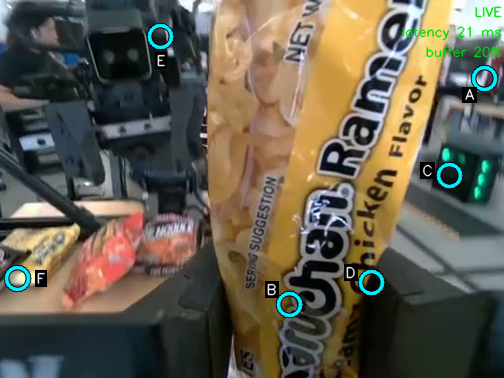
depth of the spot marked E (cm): 26.3
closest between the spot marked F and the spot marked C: spot marked F
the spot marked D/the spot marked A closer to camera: spot marked D
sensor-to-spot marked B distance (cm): 7.1
